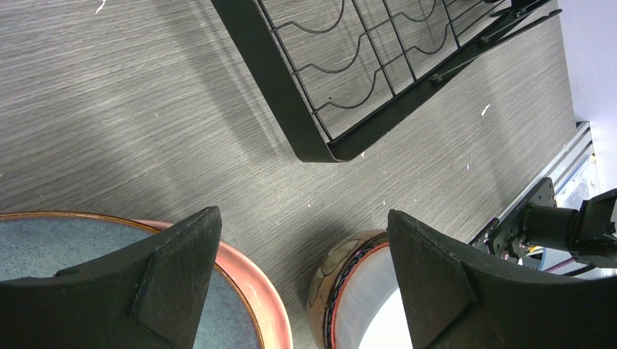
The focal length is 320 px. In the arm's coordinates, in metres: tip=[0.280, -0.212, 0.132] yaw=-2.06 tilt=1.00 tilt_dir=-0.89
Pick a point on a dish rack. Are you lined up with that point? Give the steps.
Dish rack: at (350, 59)
Where the gripper would land, going straight down: (227, 200)
Error right in the image ≈ 0.111 m
Error up in the image ≈ 0.128 m
Image right, in the arm's axes = (cos(yaw), sin(yaw)) = (cos(-2.06), sin(-2.06)) = (-0.470, -0.883)
Image up, in the arm's axes = (-sin(yaw), cos(yaw)) = (0.883, -0.470)
Move = error right × image right + error up × image up = 0.111 × (-0.470, -0.883) + 0.128 × (0.883, -0.470) = (0.061, -0.158) m
Target = tip + move = (0.280, -0.212) + (0.061, -0.158) = (0.341, -0.370) m
Length of the move = √(0.061² + (-0.158)²) = 0.169 m
Lined up (within 0.02 m)? 0.169 ≥ 0.02, so no
